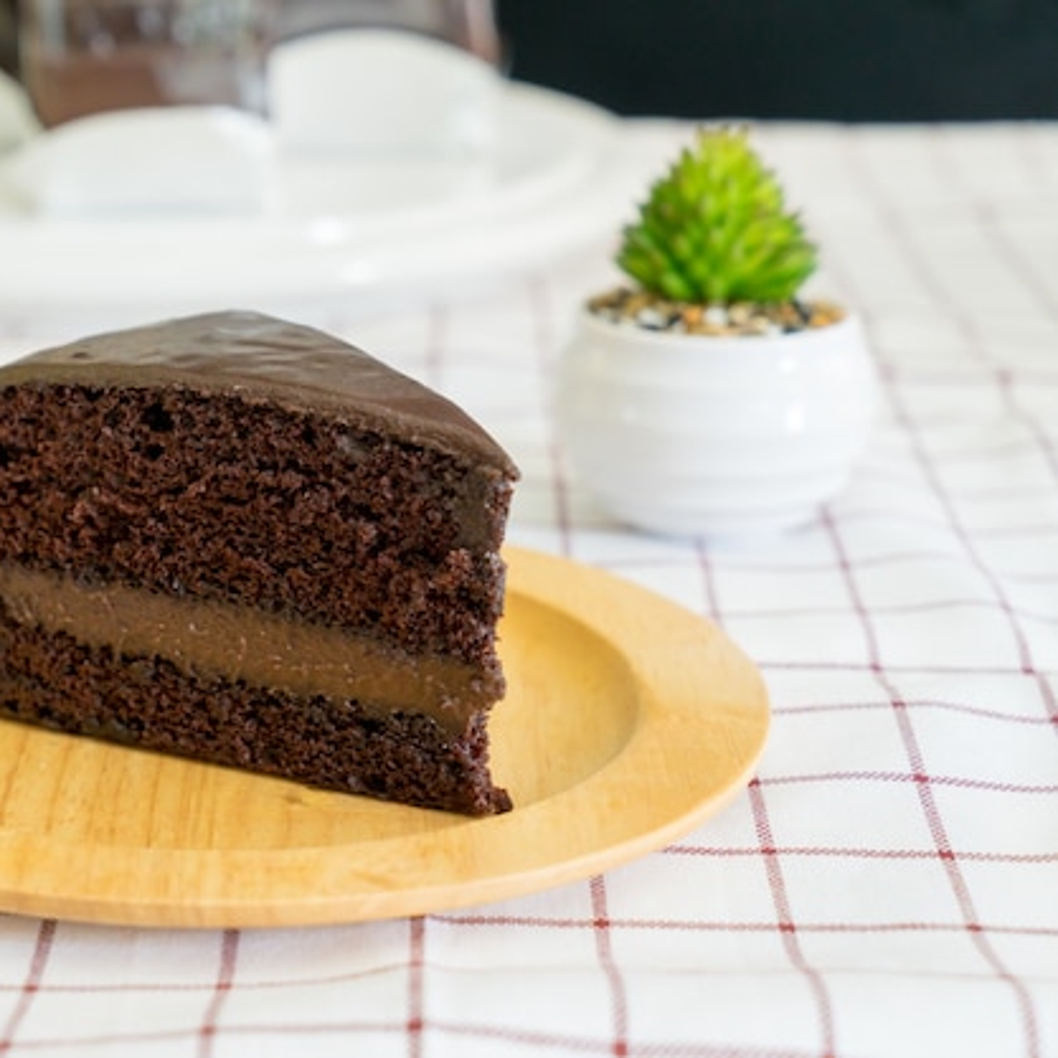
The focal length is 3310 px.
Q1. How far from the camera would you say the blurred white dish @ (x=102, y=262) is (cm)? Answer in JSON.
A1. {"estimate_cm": 92.0}

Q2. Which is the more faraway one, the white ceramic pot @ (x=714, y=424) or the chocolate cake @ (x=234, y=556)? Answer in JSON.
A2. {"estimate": "white ceramic pot"}

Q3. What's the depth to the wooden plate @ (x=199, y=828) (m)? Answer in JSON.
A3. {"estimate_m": 0.600}

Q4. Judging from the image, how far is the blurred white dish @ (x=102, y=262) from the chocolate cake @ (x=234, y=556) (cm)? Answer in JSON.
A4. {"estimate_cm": 30.6}

